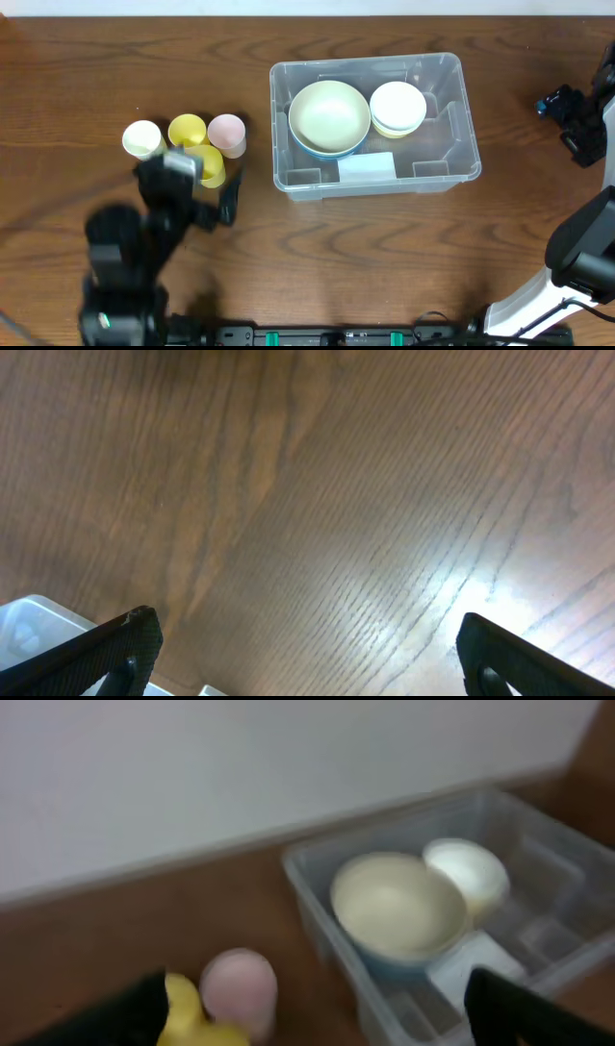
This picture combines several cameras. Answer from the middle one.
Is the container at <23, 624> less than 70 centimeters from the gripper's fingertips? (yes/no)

Yes.

